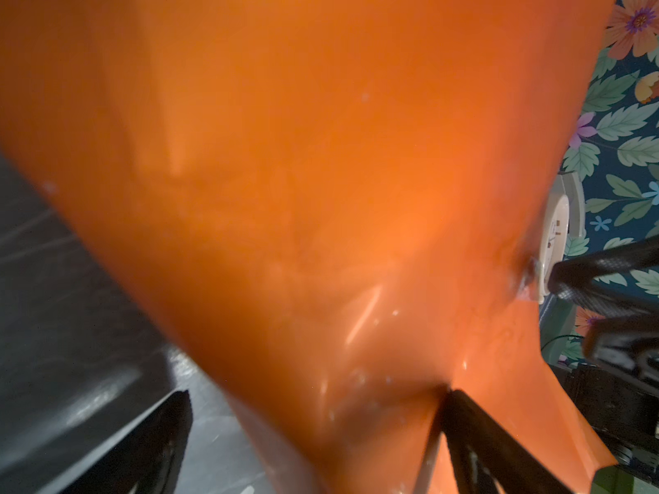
Query: Estimate the distance between the camera and the point at <87, 375>. Round it.
Result: 8 cm
Query: Estimate the camera's range to the point at <103, 442>. Round it.
Result: 8 cm
Query: How far away from the viewer does the point at <446, 469> sit? Round it.
Result: 9 cm
Query: Distance from camera: which is greater, the point at <58, 446> or the point at <638, 149>?
Result: the point at <638, 149>
Query: does the camera sit more than 8 cm from the point at <204, 446>
Result: yes
